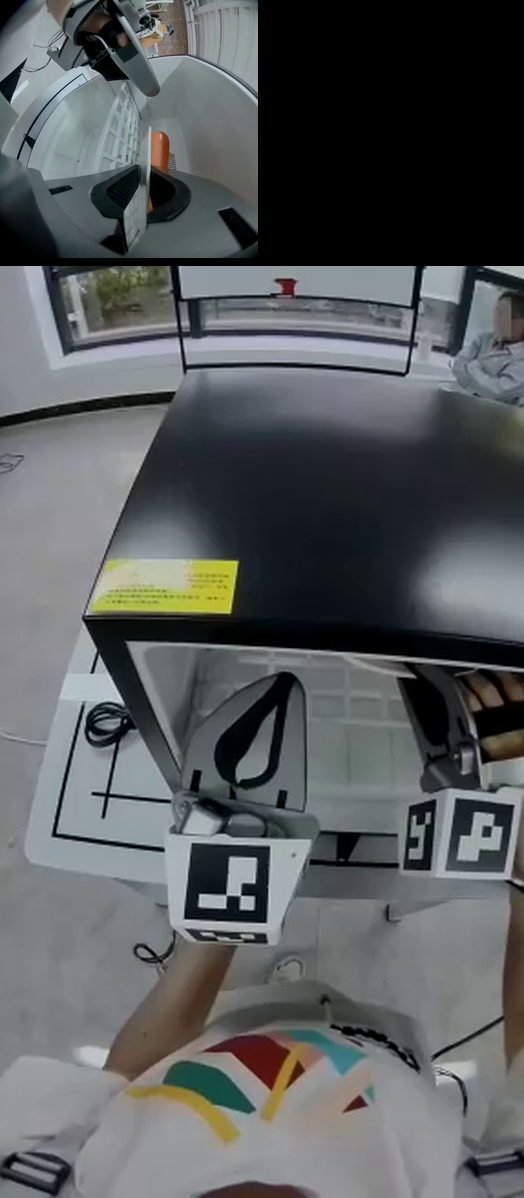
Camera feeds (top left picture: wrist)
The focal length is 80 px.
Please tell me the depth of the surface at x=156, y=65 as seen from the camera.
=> Somewhere near 13.2 centimetres.
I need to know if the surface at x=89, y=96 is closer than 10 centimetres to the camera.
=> No.
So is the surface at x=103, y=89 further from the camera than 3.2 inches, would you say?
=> Yes.
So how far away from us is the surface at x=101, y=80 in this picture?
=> It's roughly 17.0 centimetres from the lens.
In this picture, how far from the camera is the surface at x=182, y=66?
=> Approximately 11.4 centimetres.
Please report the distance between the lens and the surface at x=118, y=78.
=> Somewhere near 11.3 centimetres.
